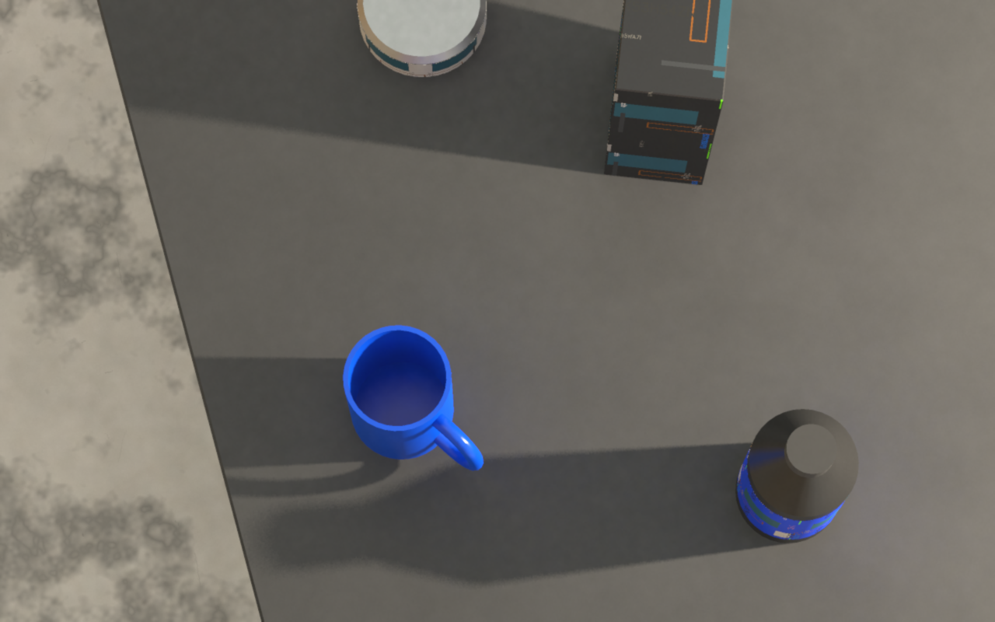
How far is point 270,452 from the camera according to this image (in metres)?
1.81

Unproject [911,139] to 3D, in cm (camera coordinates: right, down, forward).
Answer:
(27.4, -11.3, 186.3)

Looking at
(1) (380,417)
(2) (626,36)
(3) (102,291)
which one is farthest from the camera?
(3) (102,291)

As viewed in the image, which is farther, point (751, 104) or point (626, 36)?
point (751, 104)

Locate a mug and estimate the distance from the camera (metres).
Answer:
(404, 394), 1.817 metres

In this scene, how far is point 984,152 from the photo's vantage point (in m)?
1.86

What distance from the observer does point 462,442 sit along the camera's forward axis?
1.73 meters

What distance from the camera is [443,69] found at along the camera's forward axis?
1860 mm

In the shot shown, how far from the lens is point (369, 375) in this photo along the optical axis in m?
1.82

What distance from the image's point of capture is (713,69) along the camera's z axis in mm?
1686

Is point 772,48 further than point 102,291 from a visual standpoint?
No

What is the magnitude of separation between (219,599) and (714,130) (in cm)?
91.7

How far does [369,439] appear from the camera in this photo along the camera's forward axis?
5.838 ft

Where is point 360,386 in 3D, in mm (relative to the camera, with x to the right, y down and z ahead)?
(-89, 49, 1817)

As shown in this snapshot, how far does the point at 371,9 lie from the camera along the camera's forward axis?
184.7 centimetres

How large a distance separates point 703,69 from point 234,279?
0.35 meters

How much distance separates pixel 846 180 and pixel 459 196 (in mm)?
255

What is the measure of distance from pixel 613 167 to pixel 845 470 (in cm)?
27.3
